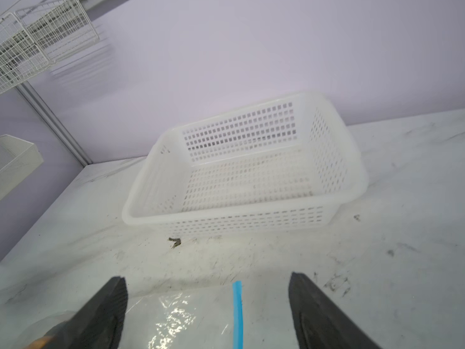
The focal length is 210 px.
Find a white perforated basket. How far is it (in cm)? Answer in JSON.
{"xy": [233, 215], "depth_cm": 27.5}
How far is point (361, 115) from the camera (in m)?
0.46
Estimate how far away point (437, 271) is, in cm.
24.0
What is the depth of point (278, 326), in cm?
25.5
